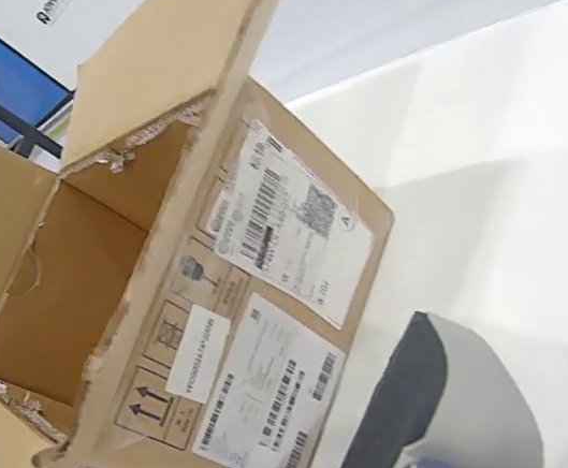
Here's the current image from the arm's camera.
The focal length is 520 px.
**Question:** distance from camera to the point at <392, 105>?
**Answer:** About 18.7 inches

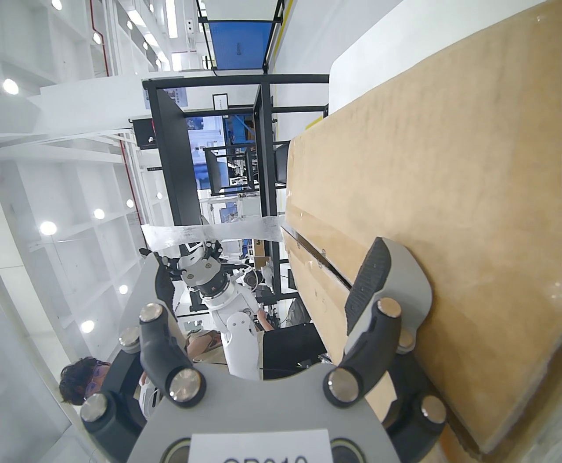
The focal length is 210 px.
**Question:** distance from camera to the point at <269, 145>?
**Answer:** About 26.8 inches

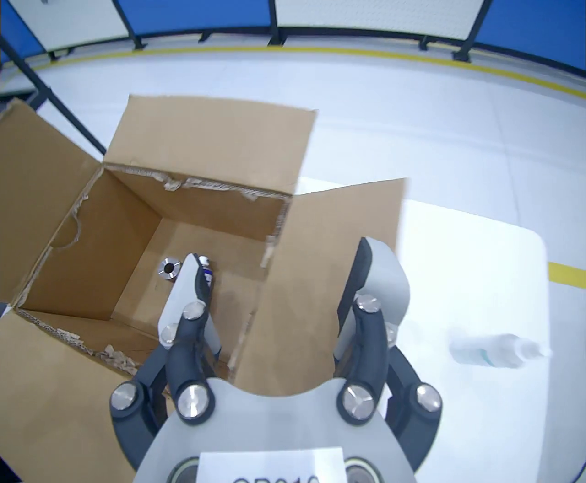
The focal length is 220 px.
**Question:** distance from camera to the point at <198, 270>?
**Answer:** About 4.3 inches

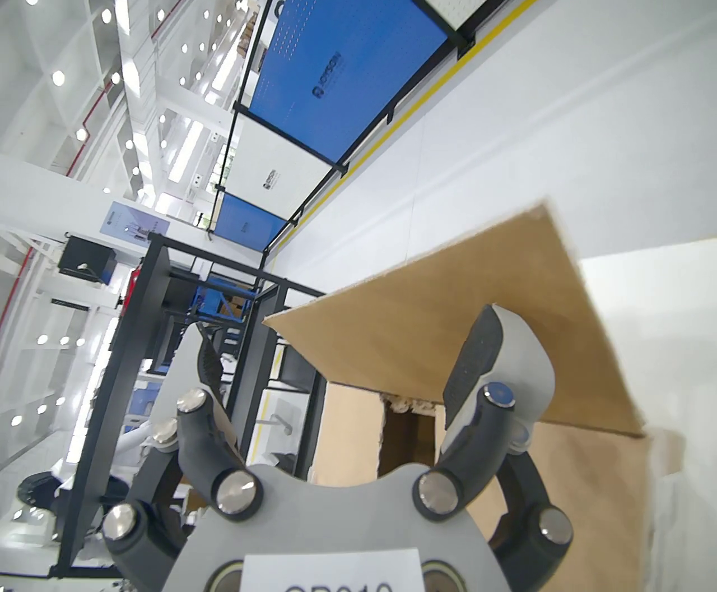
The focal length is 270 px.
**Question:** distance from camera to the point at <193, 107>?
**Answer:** About 156.9 inches

